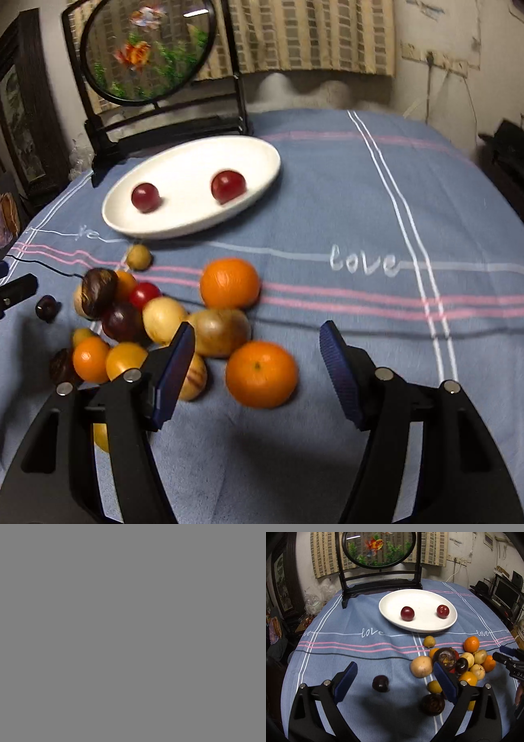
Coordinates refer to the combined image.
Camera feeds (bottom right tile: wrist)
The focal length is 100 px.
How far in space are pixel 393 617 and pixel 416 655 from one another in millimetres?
135

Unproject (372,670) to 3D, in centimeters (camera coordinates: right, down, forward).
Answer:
(-4.6, 7.2, 18.5)

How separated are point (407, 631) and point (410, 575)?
95.0cm

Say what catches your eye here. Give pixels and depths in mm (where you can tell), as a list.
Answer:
- white oval plate [388,612]: 304 mm
- lone dark plum [380,683]: 148 mm
- monitor [506,595]
- round goldfish screen [379,580]
- thin black cable [346,655]

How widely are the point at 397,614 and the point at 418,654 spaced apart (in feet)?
0.486

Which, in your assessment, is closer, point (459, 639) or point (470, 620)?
point (459, 639)

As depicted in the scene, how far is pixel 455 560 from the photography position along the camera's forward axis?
0.768m

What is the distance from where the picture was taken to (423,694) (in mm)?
149

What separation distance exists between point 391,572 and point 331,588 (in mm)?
979

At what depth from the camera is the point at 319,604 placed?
876 mm

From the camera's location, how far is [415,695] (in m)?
0.151

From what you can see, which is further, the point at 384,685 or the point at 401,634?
the point at 401,634

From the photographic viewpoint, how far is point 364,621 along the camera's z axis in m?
0.278

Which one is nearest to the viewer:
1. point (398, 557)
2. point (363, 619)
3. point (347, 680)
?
point (347, 680)

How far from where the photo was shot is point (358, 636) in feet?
0.813

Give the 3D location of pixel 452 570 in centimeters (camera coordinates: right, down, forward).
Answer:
(69.8, -77.3, 86.2)

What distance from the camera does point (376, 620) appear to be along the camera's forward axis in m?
0.287

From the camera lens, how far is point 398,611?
12.43 inches
